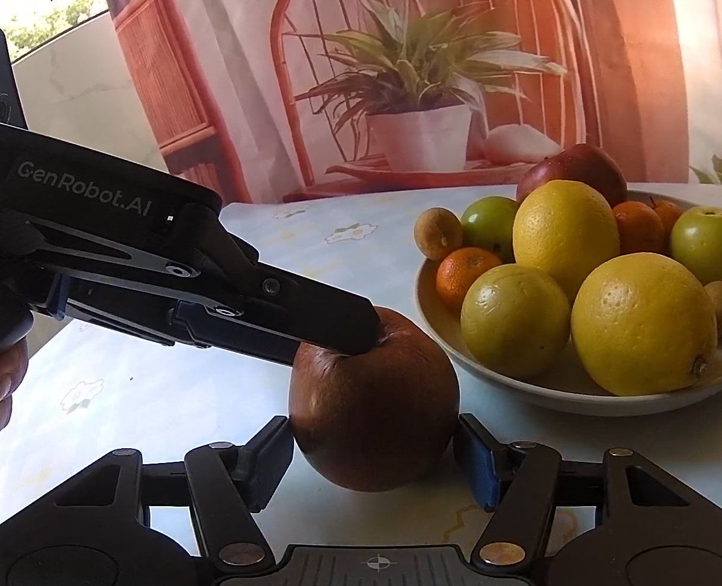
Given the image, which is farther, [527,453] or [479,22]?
[479,22]

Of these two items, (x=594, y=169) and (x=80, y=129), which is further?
(x=80, y=129)

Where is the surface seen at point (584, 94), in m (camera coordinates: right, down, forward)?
(0.242, -0.221, 0.405)

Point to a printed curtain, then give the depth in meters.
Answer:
(424, 56), 0.461 meters

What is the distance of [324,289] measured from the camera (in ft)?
0.407

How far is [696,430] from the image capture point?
12.7 cm

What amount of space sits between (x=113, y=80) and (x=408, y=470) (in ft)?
3.420

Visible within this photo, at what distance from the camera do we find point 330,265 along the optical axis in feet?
1.105

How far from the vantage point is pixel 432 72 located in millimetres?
469

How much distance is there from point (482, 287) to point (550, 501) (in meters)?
0.113

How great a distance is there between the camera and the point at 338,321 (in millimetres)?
122

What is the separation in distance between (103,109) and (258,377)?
35.92 inches

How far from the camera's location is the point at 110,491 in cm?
7.1

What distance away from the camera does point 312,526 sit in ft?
0.490

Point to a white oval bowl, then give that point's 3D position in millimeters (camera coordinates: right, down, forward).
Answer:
(542, 390), at (62, 33, 139)

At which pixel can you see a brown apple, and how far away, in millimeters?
(376, 417), 115 millimeters

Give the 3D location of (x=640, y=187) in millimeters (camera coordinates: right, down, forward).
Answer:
(249, -99, 332)

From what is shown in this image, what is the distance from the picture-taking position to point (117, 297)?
0.154 meters

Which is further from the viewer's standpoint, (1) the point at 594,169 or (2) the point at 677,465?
(1) the point at 594,169

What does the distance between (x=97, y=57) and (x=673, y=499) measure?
112.3 cm
